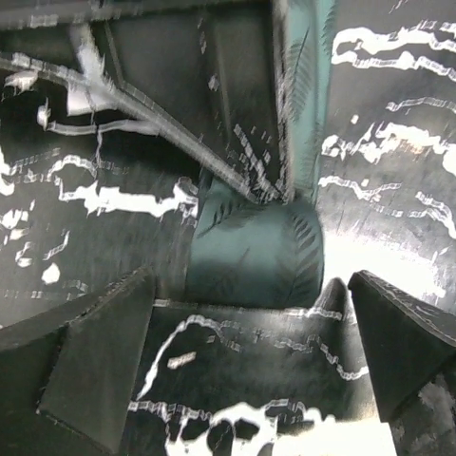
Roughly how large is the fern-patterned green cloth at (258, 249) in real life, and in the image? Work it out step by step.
Physical size ≈ 4.5 cm
Edge pixels: (194, 239), (323, 259)
Size in the image = sqrt((323 - 194)^2 + (259 - 239)^2) = 131 px
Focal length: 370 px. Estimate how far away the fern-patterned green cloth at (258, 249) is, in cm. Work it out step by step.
Distance from the camera = focal length * physical size / size in the image = 370 * 4.5 / 131 = 12.7 cm
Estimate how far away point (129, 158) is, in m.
0.17
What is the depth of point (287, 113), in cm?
12.1
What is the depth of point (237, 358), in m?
0.15
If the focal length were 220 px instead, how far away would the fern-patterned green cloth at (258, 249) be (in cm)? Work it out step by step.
Distance from the camera = focal length * physical size / size in the image = 220 * 4.5 / 131 = 7.6 cm
